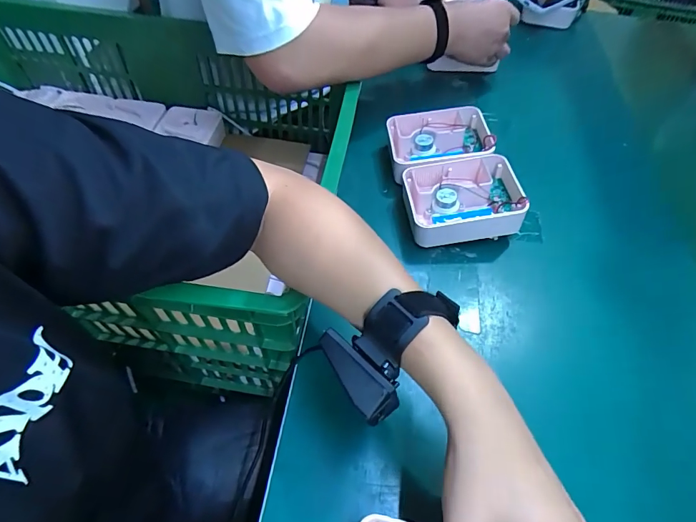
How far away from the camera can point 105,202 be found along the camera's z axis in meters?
0.23

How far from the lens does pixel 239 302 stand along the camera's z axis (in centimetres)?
33.6

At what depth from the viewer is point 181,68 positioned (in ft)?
2.14

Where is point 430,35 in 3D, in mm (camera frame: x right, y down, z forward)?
(112, -304, 538)

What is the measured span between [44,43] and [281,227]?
64.5cm

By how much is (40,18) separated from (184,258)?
638 millimetres

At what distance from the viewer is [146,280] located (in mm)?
276

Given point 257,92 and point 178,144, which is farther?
point 257,92

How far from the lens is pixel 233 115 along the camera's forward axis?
729mm

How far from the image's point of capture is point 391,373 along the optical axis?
0.908ft

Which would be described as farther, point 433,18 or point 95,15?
point 95,15

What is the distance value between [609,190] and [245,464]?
974 mm

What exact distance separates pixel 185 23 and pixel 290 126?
0.715 feet

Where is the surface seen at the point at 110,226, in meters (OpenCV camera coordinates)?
(-0.138, -0.020, 0.233)

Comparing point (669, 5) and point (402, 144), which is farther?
point (669, 5)

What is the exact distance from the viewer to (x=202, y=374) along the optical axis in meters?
0.57

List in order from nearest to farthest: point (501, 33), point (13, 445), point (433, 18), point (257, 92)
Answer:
point (13, 445), point (433, 18), point (501, 33), point (257, 92)

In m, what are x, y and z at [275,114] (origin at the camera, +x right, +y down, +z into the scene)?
(-0.137, -0.275, 0.750)

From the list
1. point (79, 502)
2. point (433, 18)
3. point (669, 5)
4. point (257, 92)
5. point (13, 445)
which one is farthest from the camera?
point (669, 5)

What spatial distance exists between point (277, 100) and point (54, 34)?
1.177ft

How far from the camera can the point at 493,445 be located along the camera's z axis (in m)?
0.23

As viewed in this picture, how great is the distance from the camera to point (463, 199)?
475 mm

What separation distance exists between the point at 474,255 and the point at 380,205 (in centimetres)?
13.6
